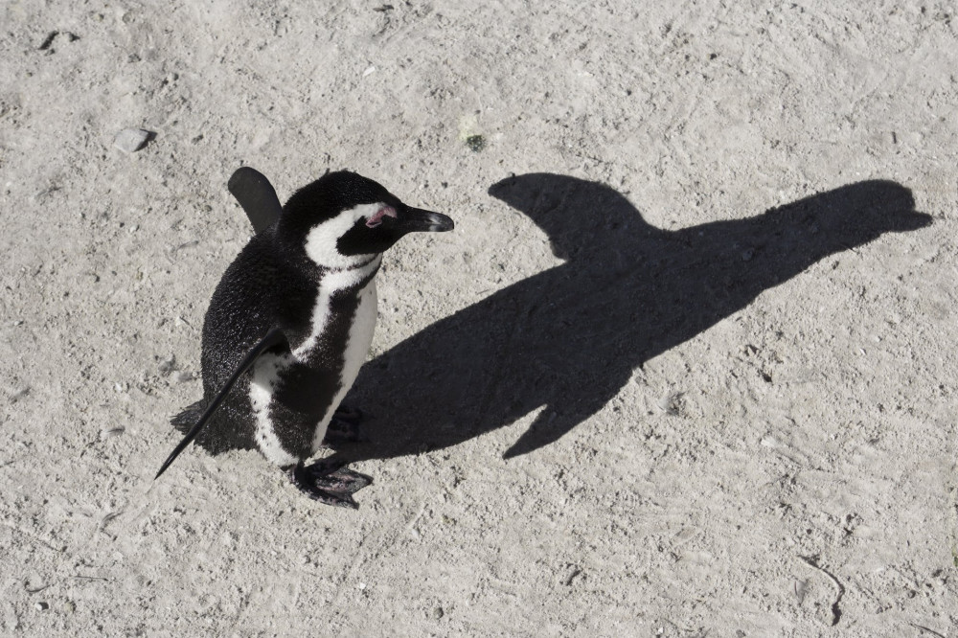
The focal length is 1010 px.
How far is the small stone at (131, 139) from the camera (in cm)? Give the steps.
Opposite edges: (113, 140), (152, 140)
True size ≈ 12.4 cm
Size in pixels = 152 - 113 = 39 px
Depth = focal length * true size / size in pixels = 1010 * 12.4 / 39 = 321.1 cm
